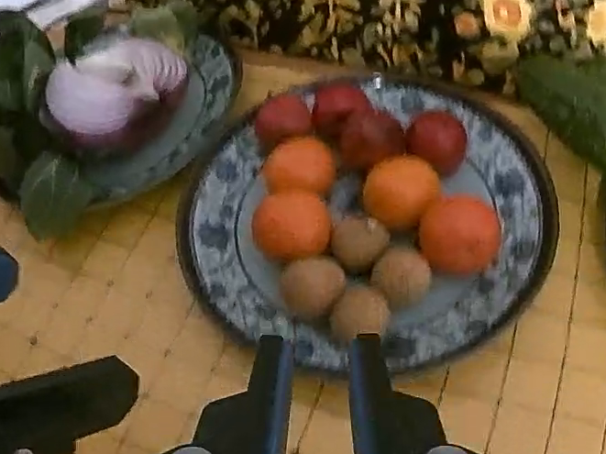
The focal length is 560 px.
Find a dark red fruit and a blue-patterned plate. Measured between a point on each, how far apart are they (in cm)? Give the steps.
Dark red fruit: at (436, 135), depth ~ 25.9 cm
Blue-patterned plate: at (227, 271), depth ~ 25.2 cm
Offset in the image plane ~ 11.5 cm
Depth offset = 25.9 - 25.2 = 0.7 cm
Straight-line distance = sqrt(offset in the image plane**2 + depth offset**2) = sqrt(11.5**2 + 0.7**2) = 11.5 cm
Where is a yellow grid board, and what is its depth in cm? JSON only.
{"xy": [574, 395], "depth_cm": 20.6}
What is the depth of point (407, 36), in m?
0.321
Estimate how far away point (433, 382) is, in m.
0.219
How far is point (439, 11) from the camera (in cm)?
30.1
